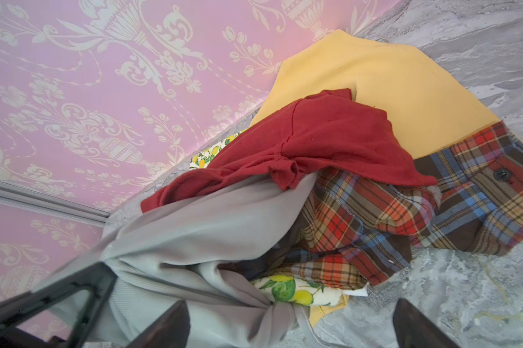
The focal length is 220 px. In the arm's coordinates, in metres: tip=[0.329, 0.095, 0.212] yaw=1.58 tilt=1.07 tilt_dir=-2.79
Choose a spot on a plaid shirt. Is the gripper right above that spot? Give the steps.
Plaid shirt: at (498, 193)
Going straight down, the gripper lands at: (378, 314)
Offset right in the picture ≈ 0.139 m
Offset up in the picture ≈ 0.099 m
Picture right, in the arm's axes = (cos(yaw), sin(yaw)) = (cos(1.58), sin(1.58)) = (-0.009, 1.000)
Picture up, in the arm's axes = (-sin(yaw), cos(yaw)) = (-1.000, -0.009)
Move = offset right * picture right + offset up * picture up = 0.139 * (-0.009, 1.000) + 0.099 * (-1.000, -0.009) = (-0.100, 0.138) m
Target = tip + move = (0.329, 0.095) + (-0.100, 0.138) = (0.229, 0.233) m
Length of the move = sqrt((-0.100)^2 + 0.138^2) = 0.170 m
Lined up (within 0.02 m)? 0.170 >= 0.02, so no
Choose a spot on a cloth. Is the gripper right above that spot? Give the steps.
Cloth: at (163, 253)
Going straight down, the gripper lands at: (378, 314)
Offset right in the picture ≈ -0.099 m
Offset up in the picture ≈ 0.035 m
Picture right, in the arm's axes = (cos(yaw), sin(yaw)) = (cos(1.58), sin(1.58)) = (-0.009, 1.000)
Picture up, in the arm's axes = (-sin(yaw), cos(yaw)) = (-1.000, -0.009)
Move = offset right * picture right + offset up * picture up = -0.099 * (-0.009, 1.000) + 0.035 * (-1.000, -0.009) = (-0.034, -0.099) m
Target = tip + move = (0.329, 0.095) + (-0.034, -0.099) = (0.295, -0.004) m
Length of the move = sqrt((-0.034)^2 + (-0.099)^2) = 0.105 m
Lined up (within 0.02 m)? 0.105 >= 0.02, so no
